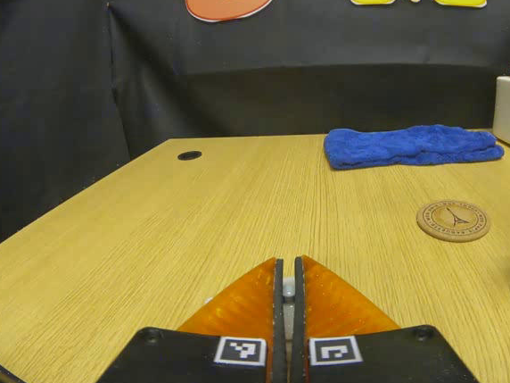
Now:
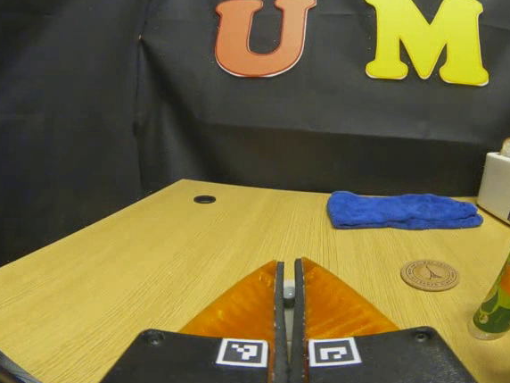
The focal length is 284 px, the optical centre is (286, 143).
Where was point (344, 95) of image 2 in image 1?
[330, 25]
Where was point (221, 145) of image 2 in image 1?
[205, 98]
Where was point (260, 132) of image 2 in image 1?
[244, 77]
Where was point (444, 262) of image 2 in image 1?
[468, 202]
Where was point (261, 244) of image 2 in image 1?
[249, 192]
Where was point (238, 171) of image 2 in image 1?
[225, 122]
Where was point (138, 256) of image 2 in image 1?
[110, 223]
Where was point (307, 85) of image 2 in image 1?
[287, 20]
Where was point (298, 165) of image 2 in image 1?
[289, 108]
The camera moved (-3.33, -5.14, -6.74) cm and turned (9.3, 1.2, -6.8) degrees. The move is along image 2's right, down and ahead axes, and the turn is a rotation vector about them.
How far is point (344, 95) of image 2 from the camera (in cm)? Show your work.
Same point in image 1: (330, 25)
Lens distortion: too large to triangulate
Estimated depth ≈ 72.8 cm
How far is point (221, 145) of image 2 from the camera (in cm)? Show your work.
Same point in image 1: (205, 98)
Lens distortion: too large to triangulate
Estimated depth ≈ 81.9 cm
